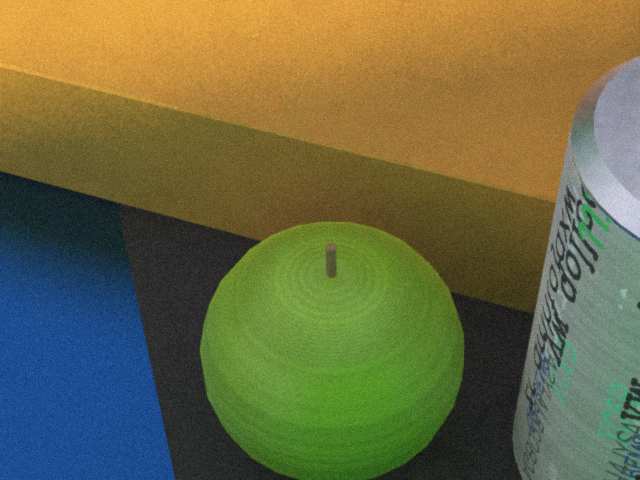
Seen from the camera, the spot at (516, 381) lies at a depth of 35.1 centimetres.
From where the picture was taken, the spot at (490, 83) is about 36.0 centimetres away.
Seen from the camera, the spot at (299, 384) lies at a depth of 28.7 centimetres.
